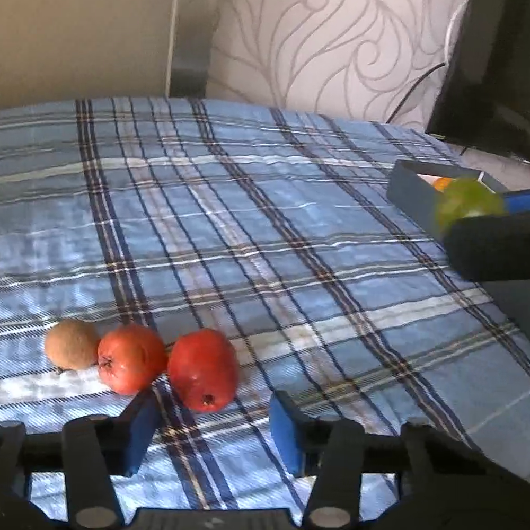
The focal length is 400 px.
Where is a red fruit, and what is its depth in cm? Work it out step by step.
Location: (204, 363)
Opposite edges: (190, 333), (217, 410)
Size in pixels = sqrt((217 - 190)^2 + (410 - 333)^2) = 82 px
Actual size ≈ 3.5 cm
Distance from the camera = focal length * actual size / size in pixels = 400 * 3.5 / 82 = 17.1 cm
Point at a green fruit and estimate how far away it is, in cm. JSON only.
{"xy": [466, 198], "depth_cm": 9.9}
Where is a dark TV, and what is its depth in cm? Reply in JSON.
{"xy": [501, 107], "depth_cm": 62.0}
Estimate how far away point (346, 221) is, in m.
0.31
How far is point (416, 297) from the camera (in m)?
0.25
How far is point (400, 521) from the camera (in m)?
0.06
